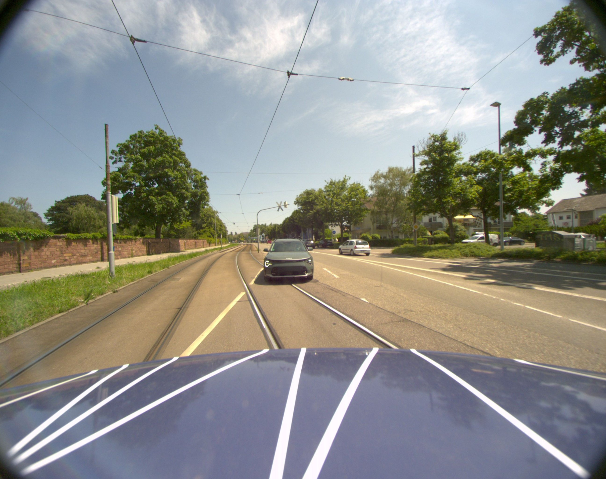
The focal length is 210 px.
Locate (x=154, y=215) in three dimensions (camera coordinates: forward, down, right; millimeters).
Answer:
(26666, -3259, -18729)

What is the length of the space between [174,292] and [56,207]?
86.4 meters

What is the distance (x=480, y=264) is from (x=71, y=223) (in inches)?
3162

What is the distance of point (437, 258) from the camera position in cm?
1551

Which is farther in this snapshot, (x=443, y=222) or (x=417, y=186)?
(x=443, y=222)

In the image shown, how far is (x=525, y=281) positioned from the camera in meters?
7.56

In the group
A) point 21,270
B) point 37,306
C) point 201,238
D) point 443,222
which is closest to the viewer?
point 37,306

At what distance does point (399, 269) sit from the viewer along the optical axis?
10645 mm

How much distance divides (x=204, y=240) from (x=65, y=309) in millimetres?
50818

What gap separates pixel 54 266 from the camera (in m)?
12.7

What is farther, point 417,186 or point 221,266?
point 417,186

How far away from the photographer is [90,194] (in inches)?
2631

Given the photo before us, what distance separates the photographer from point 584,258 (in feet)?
34.6

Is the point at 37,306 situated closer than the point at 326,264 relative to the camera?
Yes

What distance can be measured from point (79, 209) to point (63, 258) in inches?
2321

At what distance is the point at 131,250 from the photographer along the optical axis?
20736 mm

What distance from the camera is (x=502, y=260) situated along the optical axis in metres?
13.0

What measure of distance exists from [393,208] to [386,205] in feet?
6.95

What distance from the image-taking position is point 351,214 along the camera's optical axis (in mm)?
34390

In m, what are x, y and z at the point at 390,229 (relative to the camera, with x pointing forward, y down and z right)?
(41.19, -2.38, 16.63)

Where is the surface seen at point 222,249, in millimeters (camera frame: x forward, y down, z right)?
(40352, 1424, -15467)

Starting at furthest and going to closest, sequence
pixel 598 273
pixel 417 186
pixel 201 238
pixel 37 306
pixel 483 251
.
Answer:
pixel 201 238
pixel 417 186
pixel 483 251
pixel 598 273
pixel 37 306

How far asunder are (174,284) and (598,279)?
1620cm
